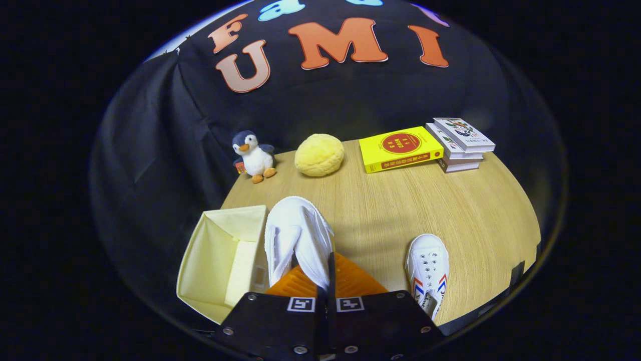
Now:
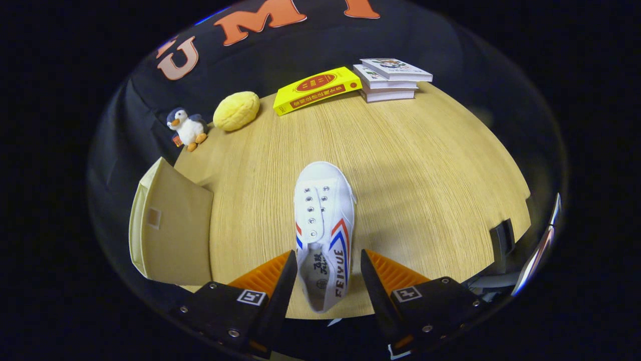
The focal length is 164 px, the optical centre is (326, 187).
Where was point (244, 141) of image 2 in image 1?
[332, 193]
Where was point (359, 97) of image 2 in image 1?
[437, 165]
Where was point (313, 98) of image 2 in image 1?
[402, 162]
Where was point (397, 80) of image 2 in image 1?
[470, 152]
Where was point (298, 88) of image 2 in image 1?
[385, 146]
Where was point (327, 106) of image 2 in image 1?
[412, 172]
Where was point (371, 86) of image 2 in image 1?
[451, 156]
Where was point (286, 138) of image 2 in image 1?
[382, 200]
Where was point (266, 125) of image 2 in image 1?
[354, 180]
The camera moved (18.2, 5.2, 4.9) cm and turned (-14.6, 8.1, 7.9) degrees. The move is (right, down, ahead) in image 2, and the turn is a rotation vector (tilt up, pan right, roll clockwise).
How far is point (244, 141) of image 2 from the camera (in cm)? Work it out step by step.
Match in image 1: (332, 193)
Lens distortion: too large to triangulate
Depth ~ 41.2 cm
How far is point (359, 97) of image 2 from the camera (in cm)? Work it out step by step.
Match in image 1: (437, 165)
Lens distortion: too large to triangulate
Depth ~ 40.0 cm
